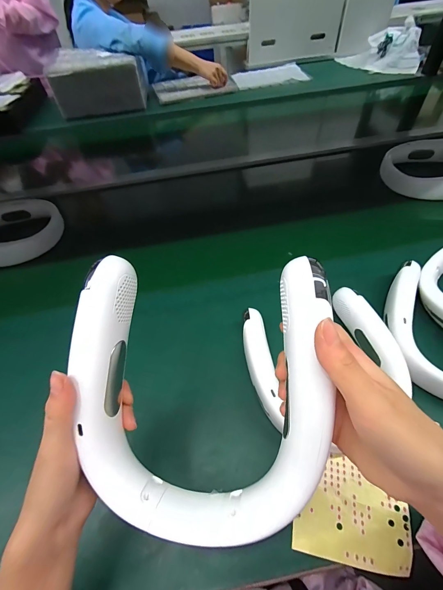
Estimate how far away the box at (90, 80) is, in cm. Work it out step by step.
Edges: (49, 84), (148, 84)
Actual span ≈ 39.6 cm
Span in the image = 148 - 49 = 99 px
Focal length ≈ 270 px
Depth = focal length · actual span / span in the image = 270 · 39.6 / 99 = 108.0 cm
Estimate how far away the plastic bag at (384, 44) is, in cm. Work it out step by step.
Edges: (334, 60), (414, 19)
Actual span ≈ 38.5 cm
Span in the image = √((414 - 334)² + (60 - 19)²) = 90 px
Depth = focal length · actual span / span in the image = 270 · 38.5 / 90 = 115.5 cm
